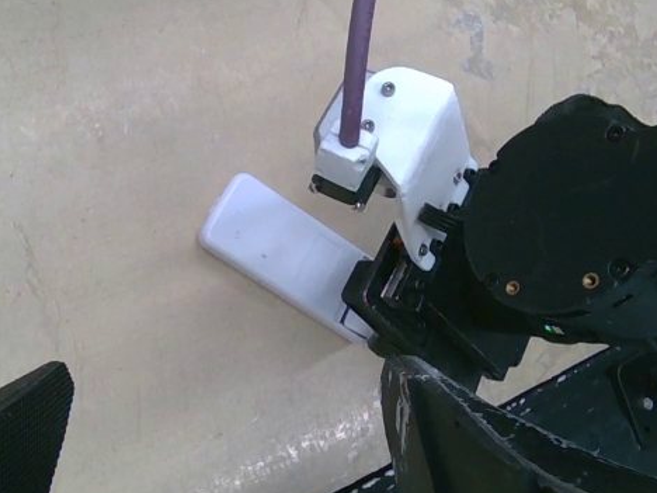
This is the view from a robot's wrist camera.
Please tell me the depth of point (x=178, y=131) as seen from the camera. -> 37.4 centimetres
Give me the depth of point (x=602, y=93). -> 55.7 centimetres
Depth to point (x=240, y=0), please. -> 41.0 centimetres
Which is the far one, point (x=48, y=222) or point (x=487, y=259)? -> point (x=48, y=222)
